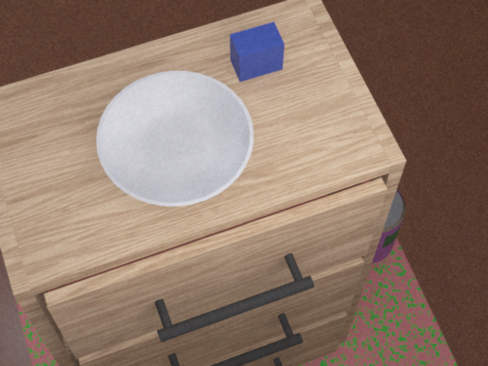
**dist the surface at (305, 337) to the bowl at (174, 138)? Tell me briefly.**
The distance is about 0.388 metres.

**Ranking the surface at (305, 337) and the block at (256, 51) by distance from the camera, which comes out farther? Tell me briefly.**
Looks like the surface at (305, 337).

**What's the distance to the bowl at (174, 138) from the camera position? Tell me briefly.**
Looks like 0.741 metres.

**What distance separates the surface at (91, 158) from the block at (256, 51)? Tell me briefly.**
That's roughly 0.163 metres.

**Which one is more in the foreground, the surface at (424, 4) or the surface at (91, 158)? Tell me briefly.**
The surface at (91, 158), I think.

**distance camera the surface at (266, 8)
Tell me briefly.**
The camera is 0.810 metres from the surface at (266, 8).

